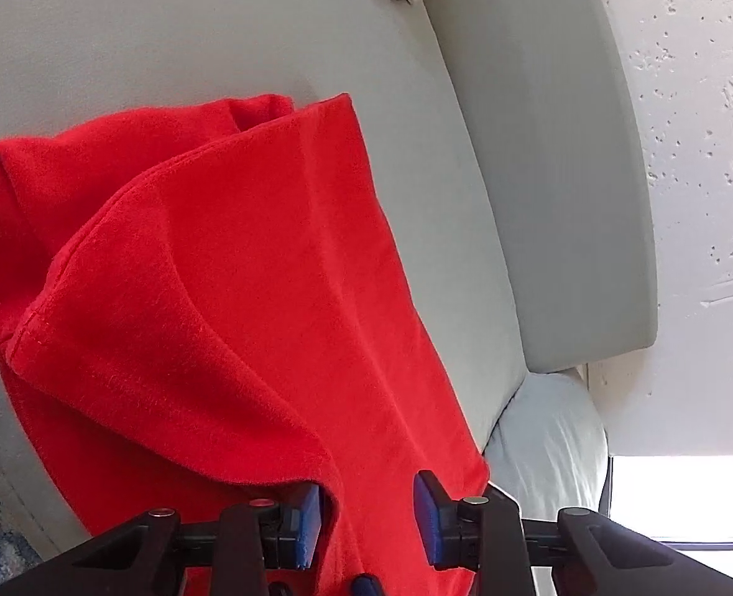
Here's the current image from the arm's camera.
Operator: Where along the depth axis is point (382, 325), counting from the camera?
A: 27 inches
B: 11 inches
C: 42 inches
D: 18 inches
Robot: B
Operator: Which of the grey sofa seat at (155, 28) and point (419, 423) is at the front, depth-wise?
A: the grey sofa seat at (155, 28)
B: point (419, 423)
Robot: A
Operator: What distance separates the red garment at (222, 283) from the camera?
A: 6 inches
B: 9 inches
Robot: A
